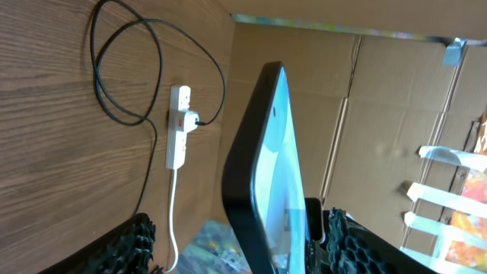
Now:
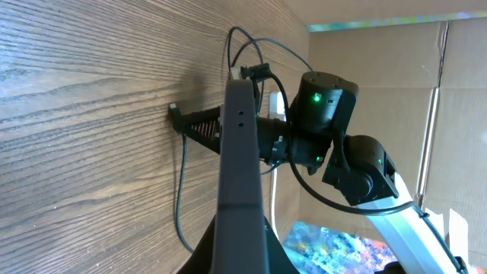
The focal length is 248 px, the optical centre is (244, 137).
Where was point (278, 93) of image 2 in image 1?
[183, 86]
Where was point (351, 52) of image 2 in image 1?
[274, 51]
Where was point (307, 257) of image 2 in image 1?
[217, 255]
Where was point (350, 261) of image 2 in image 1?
hidden
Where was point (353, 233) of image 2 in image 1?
hidden
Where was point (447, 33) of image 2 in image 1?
[359, 46]
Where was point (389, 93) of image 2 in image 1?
[306, 98]
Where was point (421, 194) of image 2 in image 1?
[323, 197]
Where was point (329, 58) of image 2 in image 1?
[253, 53]
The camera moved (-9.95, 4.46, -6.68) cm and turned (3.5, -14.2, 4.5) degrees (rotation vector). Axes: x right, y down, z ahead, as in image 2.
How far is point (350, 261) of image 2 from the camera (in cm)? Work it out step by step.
Match in image 1: hidden, so can't triangulate
Depth by eye: about 104.7 cm
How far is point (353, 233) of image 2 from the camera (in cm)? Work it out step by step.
Match in image 1: hidden, so can't triangulate
Depth by eye: about 101.7 cm
